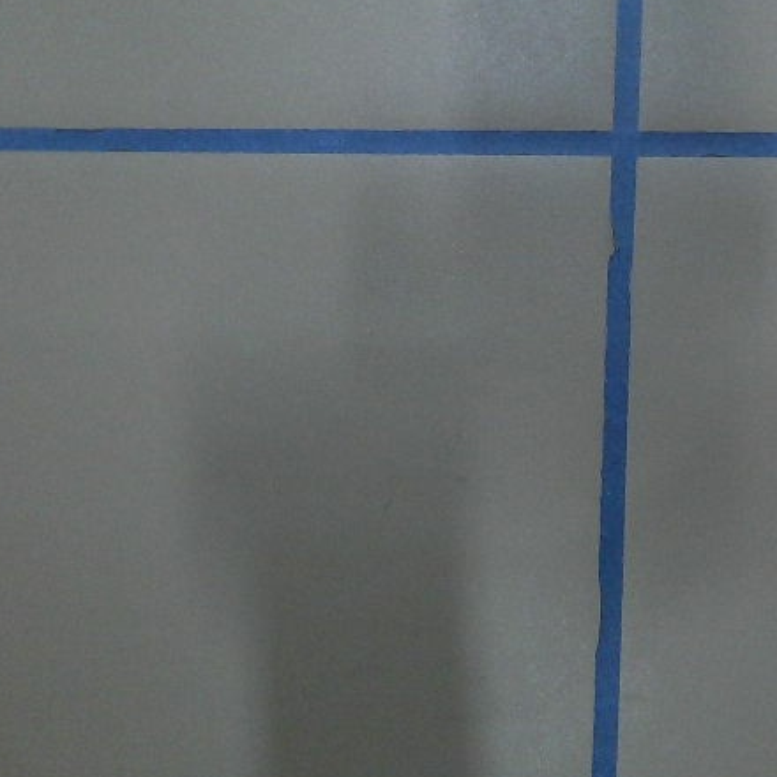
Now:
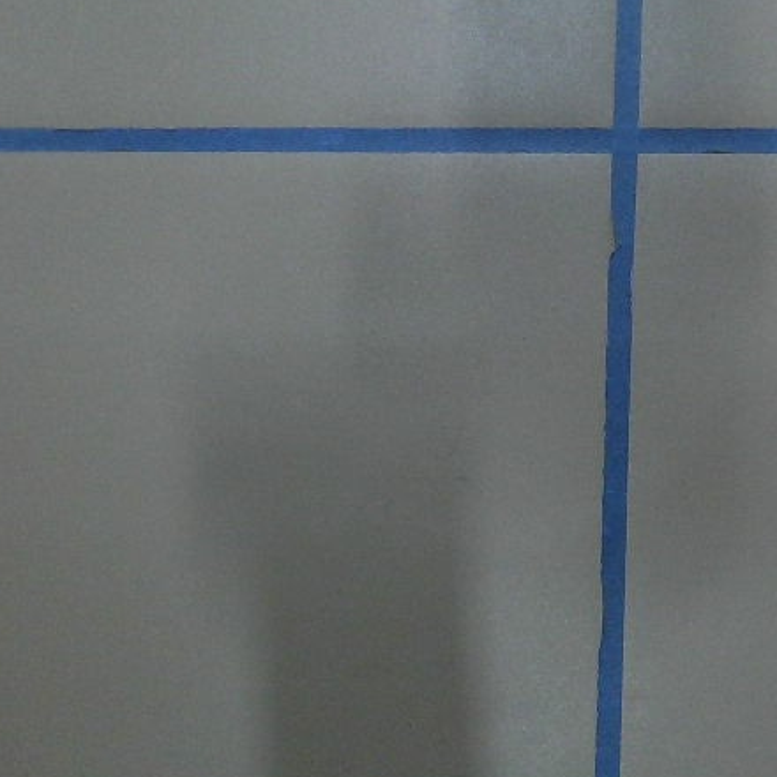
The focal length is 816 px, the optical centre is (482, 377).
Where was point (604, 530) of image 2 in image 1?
[603, 531]
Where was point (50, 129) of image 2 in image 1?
[52, 129]
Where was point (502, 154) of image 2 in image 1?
[502, 156]
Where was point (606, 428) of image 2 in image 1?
[605, 429]
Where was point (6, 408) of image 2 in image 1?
[6, 407]
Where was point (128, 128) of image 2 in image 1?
[129, 128]
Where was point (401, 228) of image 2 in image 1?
[402, 230]
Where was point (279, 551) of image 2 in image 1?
[279, 551]
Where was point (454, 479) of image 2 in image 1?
[453, 480]
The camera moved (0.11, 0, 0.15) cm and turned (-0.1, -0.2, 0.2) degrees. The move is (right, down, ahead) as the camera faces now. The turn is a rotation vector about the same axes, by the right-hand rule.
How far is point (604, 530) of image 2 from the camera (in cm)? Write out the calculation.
Same point in image 1: (603, 531)
Lens distortion: small
With the camera's turn undone = (603, 531) rotated by (0.1, 0.2, -0.2) degrees = (606, 529)
Disparity in x = 606 - 604 = 2 px, too small to triangulate
Estimated depth ≈ 33.3 cm
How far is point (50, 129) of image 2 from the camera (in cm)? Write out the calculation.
Same point in image 1: (52, 129)
Lens distortion: small
With the camera's turn undone = (52, 129) rotated by (0.1, 0.2, -0.2) degrees = (55, 129)
Disparity in x = 55 - 50 = 5 px, too small to triangulate
Estimated depth ≈ 34.5 cm
